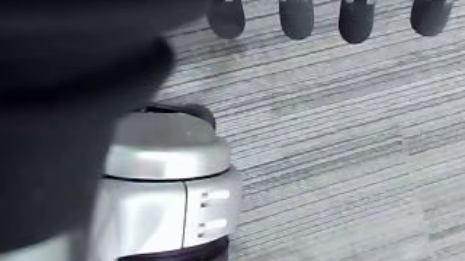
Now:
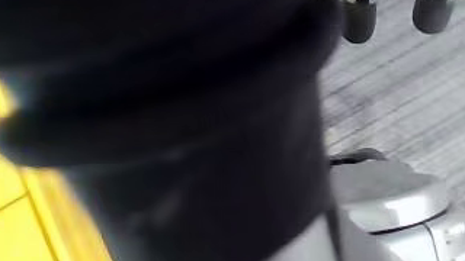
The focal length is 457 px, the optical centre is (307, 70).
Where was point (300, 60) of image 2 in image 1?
on the gripper
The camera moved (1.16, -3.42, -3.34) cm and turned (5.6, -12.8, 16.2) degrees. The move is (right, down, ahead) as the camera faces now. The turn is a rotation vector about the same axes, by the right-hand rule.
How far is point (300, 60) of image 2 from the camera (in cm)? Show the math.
Match in image 1: it moves with the camera, so can't triangulate
Depth by eye ~ 6.8 cm
